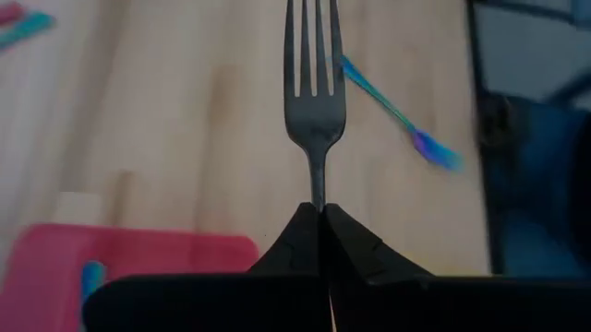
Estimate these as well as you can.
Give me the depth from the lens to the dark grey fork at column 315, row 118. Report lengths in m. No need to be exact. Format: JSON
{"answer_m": 0.11}
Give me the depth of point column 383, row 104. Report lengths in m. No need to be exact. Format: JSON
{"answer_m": 0.37}
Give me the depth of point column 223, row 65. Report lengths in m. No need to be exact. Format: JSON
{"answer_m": 0.35}
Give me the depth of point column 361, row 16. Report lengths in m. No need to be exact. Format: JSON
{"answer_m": 0.40}
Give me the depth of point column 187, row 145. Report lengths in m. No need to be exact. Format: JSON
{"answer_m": 0.32}
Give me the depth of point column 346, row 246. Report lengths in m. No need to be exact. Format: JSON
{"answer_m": 0.07}
